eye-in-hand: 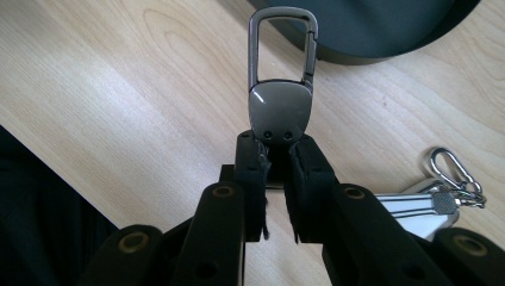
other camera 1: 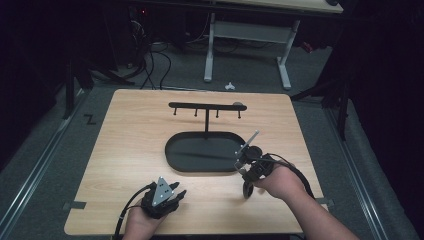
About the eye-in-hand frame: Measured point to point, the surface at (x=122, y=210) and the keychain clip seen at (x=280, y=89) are 6.9 inches apart.
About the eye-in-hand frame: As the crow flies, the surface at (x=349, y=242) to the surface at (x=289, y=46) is 6.2 inches.
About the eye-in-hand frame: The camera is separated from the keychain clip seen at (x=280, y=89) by 3.5 inches.
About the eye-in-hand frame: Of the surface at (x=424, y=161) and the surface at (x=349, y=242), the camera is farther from the surface at (x=424, y=161).
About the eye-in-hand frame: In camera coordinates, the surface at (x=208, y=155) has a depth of 7.8 inches.
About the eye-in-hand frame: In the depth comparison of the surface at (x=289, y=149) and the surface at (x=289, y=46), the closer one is the surface at (x=289, y=149).
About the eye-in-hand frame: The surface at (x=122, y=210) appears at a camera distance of 8.0 inches.
